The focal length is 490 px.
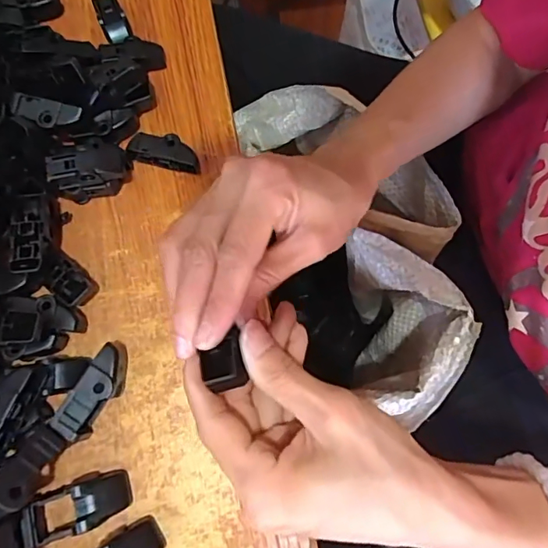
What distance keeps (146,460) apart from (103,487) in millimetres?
25

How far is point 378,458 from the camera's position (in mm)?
203

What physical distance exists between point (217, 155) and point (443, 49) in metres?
0.174

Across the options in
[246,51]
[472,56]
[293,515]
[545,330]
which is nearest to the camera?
[293,515]

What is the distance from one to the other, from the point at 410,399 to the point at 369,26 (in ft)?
2.748

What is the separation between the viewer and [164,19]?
0.348 meters

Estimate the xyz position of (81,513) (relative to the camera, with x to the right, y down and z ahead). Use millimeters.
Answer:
(-95, 116, 265)

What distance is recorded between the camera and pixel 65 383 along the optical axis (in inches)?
11.07

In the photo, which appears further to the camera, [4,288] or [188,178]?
[188,178]

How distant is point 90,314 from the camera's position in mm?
302

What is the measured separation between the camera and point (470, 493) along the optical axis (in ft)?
0.709

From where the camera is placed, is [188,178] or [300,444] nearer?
[300,444]

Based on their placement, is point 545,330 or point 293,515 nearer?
point 293,515

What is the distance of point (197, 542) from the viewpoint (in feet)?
0.911

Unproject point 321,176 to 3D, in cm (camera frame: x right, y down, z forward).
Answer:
(2.4, -4.9, 23.2)

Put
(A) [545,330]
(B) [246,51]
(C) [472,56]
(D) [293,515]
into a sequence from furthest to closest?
(B) [246,51] → (C) [472,56] → (A) [545,330] → (D) [293,515]

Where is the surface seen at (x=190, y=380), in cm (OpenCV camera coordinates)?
(-3.7, 4.5, 22.9)

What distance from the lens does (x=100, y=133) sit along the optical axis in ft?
1.020

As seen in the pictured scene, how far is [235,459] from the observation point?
8.10 inches

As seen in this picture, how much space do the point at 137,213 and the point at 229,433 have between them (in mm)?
162

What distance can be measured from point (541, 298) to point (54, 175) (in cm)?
28.8

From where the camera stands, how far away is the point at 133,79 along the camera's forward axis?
310 mm

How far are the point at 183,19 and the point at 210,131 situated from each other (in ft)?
0.325
